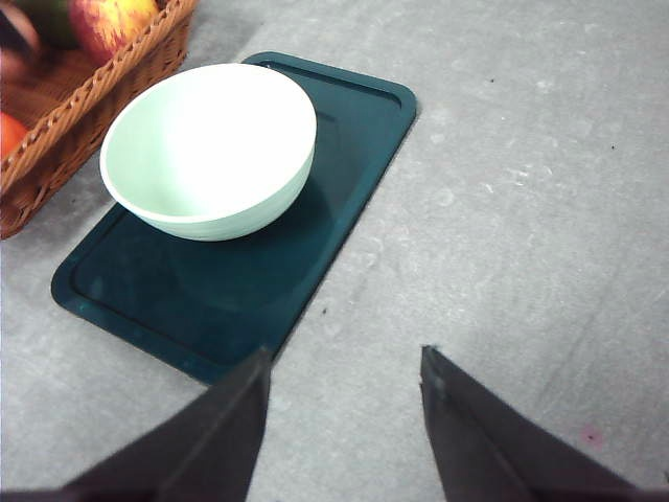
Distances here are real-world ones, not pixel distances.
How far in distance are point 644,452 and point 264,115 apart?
302 millimetres

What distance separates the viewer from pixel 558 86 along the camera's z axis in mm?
380

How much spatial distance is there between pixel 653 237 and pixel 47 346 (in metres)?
0.387

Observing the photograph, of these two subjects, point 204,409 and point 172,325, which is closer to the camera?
point 204,409

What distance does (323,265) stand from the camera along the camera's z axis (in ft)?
0.997

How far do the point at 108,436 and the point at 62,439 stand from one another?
1.04 inches

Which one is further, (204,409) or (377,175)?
(377,175)

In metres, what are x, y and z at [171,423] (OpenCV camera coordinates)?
(-0.031, 0.031, 0.085)

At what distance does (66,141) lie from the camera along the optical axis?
34.3 cm

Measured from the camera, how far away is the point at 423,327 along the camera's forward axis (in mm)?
283

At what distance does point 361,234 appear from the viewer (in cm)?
32.1

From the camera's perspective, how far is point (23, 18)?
15.18 inches

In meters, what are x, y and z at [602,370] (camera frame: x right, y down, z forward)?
(0.142, 0.067, 0.261)

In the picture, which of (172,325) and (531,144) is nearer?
(172,325)

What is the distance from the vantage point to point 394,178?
344 millimetres

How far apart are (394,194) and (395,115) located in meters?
0.074

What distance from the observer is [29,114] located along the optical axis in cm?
39.6

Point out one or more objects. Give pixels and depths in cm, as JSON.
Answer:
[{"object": "green bowl", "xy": [210, 146], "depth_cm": 34.5}, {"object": "black tray", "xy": [345, 157], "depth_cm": 35.3}]
